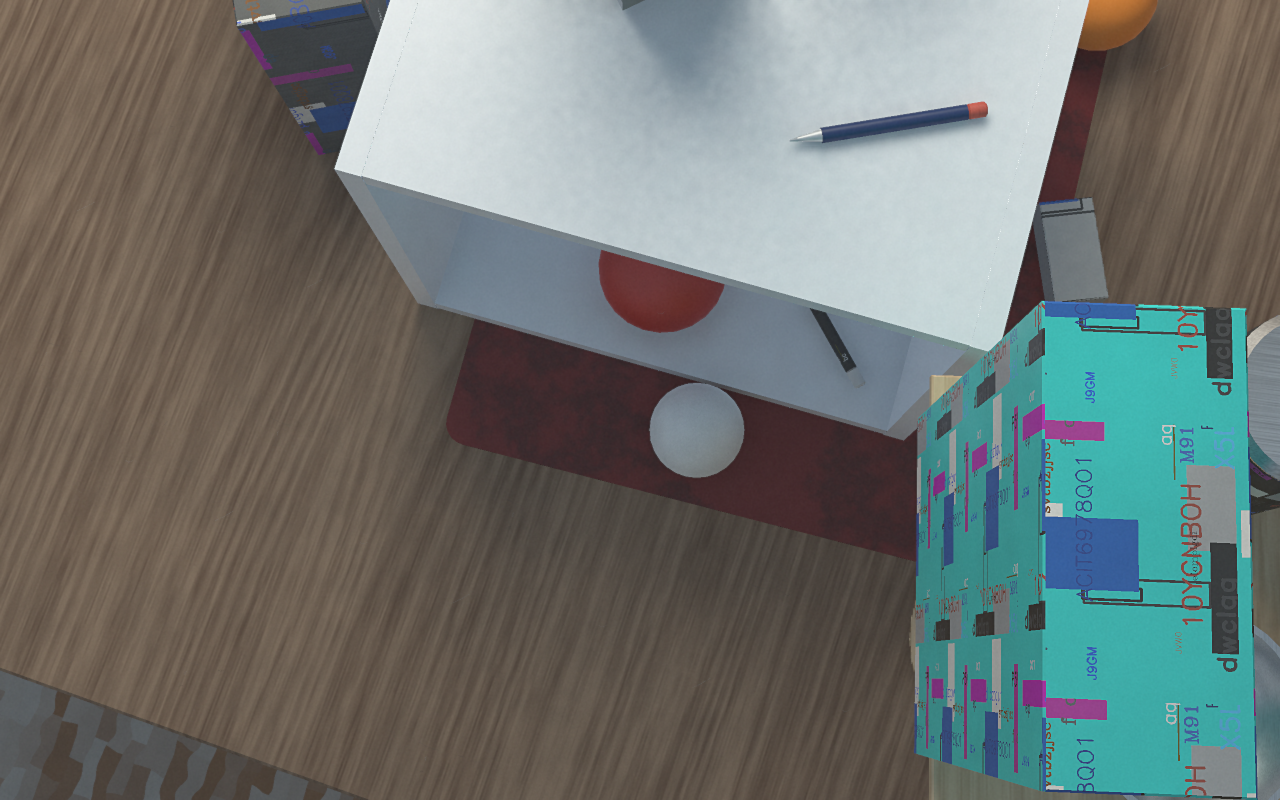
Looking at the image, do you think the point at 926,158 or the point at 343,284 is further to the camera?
the point at 343,284

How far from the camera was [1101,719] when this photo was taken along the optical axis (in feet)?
1.622

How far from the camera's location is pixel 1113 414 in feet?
1.673

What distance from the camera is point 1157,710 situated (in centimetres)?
49.5

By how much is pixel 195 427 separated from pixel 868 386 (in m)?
0.426

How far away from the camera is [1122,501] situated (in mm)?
505

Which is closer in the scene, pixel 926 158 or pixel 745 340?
pixel 926 158

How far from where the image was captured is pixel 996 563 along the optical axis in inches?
22.44

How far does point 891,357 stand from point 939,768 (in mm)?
353

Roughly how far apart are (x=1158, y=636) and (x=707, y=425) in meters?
0.493

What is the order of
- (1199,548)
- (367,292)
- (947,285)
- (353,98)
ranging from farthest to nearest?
(367,292) → (353,98) → (947,285) → (1199,548)

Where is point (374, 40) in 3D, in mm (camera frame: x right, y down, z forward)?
(-147, -199, 901)

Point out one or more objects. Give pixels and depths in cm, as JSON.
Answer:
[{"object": "pen", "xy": [896, 123], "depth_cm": 76.3}]

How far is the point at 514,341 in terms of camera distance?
41.01 inches

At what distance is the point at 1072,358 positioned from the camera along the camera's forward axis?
1.683 feet

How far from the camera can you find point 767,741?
3.283ft

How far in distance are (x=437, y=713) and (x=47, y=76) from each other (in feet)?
1.606

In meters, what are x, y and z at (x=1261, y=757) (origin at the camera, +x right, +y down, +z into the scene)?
(0.274, 0.158, 0.721)
